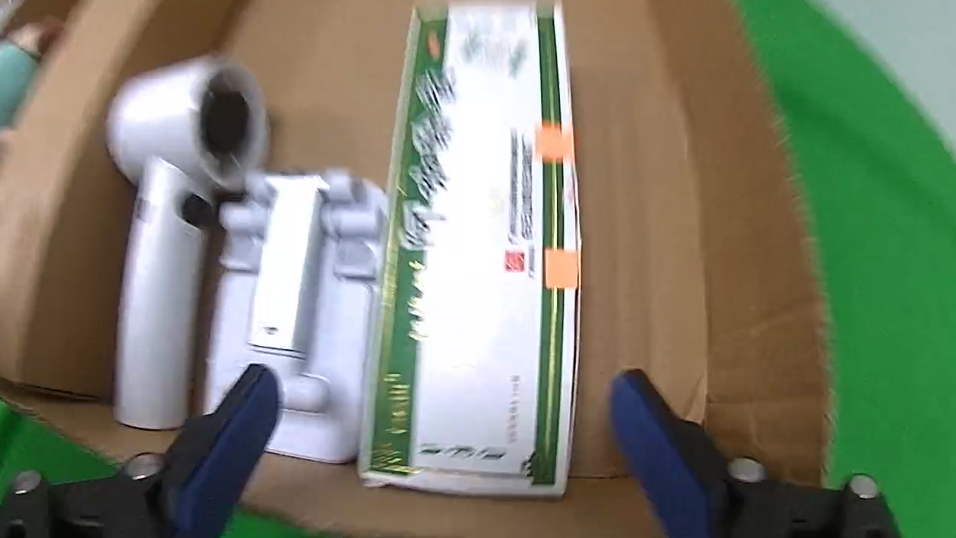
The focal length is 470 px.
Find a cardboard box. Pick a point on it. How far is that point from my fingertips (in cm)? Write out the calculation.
Where the fingertips would meet: at (447, 366), depth ≈ 12.9 cm
Cardboard box: at (476, 339), depth ≈ 14.3 cm
Ahead = object depth − fingertip depth = 14.3 − 12.9 = 1.4 cm
Right of the fingertips ≈ 0.9 cm
Down from the fingertips ≈ -0.5 cm
Straight-line distance = √(ahead² + right² + down²) = √(1.4² + 0.9² + (-0.5)²) = 1.7 cm
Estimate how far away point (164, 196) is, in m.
0.171
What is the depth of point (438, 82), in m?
0.173
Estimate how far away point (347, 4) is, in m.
0.247
